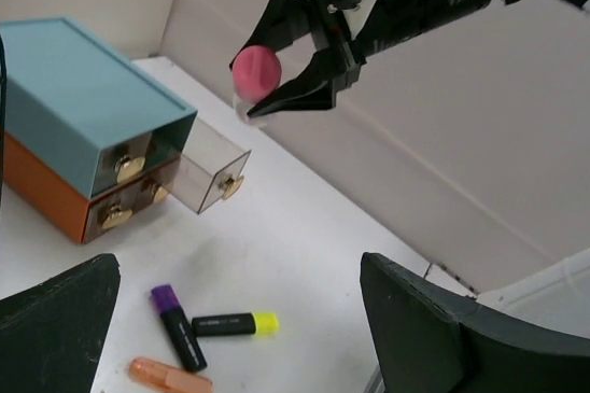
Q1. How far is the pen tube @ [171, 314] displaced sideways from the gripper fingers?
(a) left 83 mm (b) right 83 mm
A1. a

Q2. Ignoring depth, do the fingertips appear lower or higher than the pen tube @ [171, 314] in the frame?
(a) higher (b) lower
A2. a

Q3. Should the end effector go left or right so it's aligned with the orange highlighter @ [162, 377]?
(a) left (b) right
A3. a

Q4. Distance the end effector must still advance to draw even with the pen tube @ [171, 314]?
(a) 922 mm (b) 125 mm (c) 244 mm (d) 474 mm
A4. b

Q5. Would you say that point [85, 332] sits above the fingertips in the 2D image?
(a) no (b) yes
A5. a

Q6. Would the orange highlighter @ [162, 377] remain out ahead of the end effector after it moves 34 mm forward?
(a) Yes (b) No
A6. a

